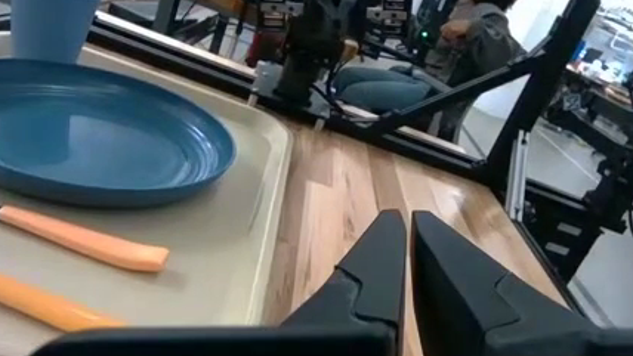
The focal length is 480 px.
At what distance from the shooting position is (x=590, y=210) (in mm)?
820

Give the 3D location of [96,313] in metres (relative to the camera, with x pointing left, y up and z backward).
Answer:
(0.121, -0.076, -0.288)

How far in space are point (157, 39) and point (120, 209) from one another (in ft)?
1.619

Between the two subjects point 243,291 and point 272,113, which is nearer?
point 243,291

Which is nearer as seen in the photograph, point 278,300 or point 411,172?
point 278,300

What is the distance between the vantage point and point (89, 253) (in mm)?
336

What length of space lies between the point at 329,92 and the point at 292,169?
213 mm

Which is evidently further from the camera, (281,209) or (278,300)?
(281,209)

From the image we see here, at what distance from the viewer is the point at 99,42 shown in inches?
28.64

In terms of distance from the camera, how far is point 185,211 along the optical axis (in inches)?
16.79

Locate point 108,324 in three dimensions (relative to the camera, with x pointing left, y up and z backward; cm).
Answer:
(11.4, -8.1, -28.6)

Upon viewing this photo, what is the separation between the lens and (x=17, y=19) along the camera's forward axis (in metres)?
0.514

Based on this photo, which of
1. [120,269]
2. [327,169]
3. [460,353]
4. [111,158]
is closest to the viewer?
[460,353]

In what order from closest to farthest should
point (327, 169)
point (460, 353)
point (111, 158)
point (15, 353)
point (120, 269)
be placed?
point (460, 353) < point (15, 353) < point (120, 269) < point (111, 158) < point (327, 169)

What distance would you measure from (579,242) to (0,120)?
86.0 centimetres

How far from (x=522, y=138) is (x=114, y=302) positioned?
652mm

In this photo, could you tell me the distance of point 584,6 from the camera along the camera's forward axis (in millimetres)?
665

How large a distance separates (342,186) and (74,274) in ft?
1.081

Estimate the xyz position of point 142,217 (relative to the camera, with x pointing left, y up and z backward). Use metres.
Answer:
(0.135, -0.031, -0.398)

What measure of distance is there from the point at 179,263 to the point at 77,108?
246mm

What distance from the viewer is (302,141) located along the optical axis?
68.1cm

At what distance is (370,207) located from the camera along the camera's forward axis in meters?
0.567

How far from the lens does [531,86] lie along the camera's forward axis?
2.374 feet
